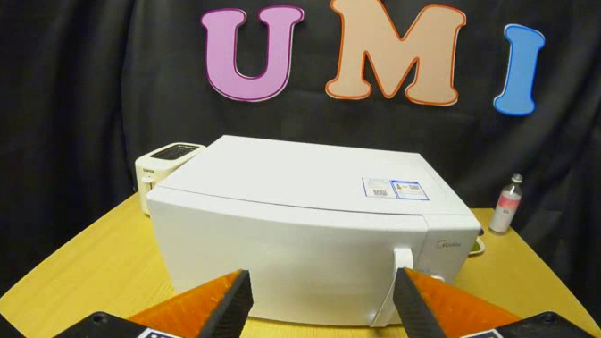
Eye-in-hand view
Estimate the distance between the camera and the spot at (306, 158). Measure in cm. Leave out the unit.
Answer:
45
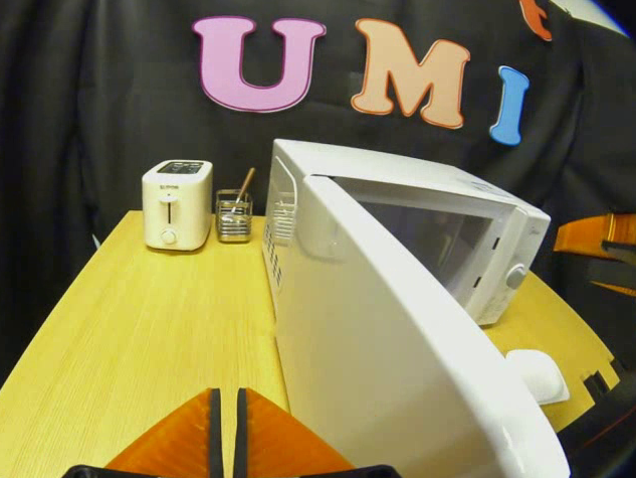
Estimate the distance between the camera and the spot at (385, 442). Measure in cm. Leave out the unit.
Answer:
13
